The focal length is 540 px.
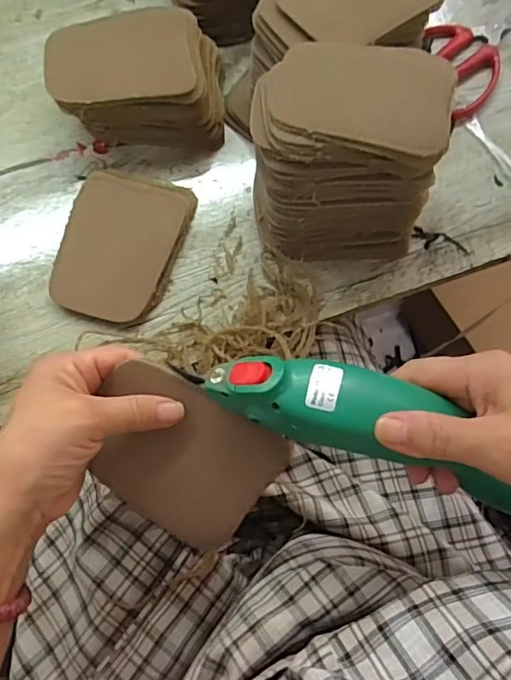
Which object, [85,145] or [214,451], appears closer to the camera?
[214,451]

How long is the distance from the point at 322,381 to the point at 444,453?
0.221 feet

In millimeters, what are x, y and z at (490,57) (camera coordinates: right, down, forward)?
(222, -268, 516)

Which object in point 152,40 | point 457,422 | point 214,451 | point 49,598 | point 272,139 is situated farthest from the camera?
point 152,40

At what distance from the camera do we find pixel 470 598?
259 millimetres

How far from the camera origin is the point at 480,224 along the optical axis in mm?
469

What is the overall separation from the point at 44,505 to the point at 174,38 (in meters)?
0.38

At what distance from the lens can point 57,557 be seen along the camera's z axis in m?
0.41

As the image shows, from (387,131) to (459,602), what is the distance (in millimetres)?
274

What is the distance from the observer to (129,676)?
1.137 feet

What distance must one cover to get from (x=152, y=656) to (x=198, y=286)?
0.27 meters

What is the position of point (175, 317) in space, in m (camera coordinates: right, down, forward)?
(-0.064, -0.018, 0.435)

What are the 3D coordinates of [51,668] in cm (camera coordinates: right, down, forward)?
(-14.5, 23.3, 38.6)

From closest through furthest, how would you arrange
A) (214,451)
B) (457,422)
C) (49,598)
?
(457,422) → (214,451) → (49,598)

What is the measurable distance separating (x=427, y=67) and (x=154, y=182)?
23.1 centimetres

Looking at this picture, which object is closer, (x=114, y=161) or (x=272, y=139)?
(x=272, y=139)

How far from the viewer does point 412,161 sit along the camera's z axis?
1.154 ft

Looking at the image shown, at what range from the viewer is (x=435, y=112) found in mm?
353

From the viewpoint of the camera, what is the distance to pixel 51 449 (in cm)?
27.1

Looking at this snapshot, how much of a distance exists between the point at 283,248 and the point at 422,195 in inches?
4.46

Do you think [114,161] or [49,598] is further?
[114,161]

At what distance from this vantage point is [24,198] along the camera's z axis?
0.47 metres

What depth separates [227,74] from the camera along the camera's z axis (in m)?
0.51
